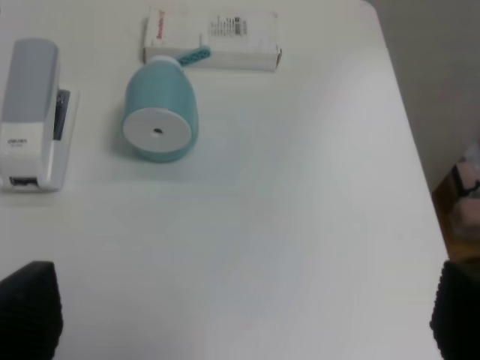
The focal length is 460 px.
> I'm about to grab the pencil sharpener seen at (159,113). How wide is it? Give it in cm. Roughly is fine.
The pencil sharpener seen at (159,113): about 6 cm.
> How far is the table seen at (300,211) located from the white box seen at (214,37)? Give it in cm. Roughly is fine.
Roughly 23 cm.
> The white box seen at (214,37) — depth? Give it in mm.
Roughly 520 mm.
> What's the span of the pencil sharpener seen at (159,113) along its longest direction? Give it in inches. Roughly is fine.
Best guess, 4 in.
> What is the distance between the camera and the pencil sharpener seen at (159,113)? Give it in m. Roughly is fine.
Somewhere near 0.38 m.
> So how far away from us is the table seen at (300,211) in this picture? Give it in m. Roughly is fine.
Looks like 0.44 m.
